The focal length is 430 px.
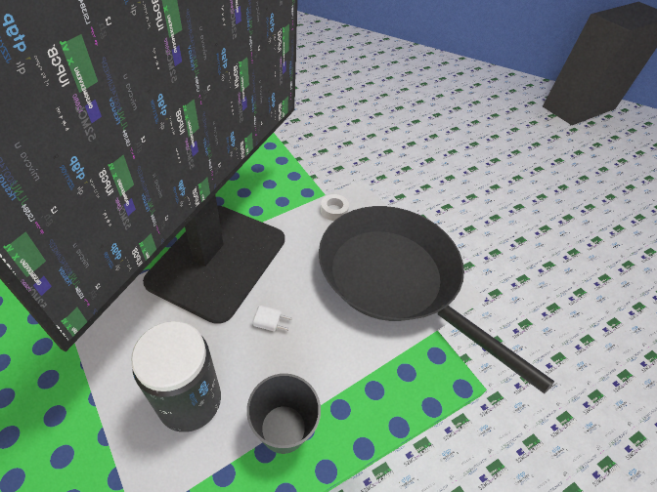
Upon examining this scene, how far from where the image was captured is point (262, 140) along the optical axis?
718mm

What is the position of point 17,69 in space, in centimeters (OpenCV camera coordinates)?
(-22.8, -12.9, 29.8)

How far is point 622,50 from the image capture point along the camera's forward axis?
2317 mm

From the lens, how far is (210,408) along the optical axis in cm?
54.0

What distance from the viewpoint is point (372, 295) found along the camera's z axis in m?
0.716

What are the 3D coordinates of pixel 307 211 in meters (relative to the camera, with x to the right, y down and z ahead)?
(-0.042, -0.068, 0.835)

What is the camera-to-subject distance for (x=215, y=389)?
0.536 m

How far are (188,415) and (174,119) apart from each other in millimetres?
353

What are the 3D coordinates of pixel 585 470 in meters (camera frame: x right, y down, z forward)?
(0.790, 0.693, 1.382)

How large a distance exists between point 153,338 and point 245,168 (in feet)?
1.664

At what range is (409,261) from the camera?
770 mm

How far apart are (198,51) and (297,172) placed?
17.33 inches

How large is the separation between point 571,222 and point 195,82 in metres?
2.067

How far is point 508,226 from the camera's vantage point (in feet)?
6.713

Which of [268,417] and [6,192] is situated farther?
[268,417]

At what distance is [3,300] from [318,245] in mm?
524

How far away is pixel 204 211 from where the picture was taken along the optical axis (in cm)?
64.6

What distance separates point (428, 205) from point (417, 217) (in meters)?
1.352

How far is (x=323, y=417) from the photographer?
58.5 cm
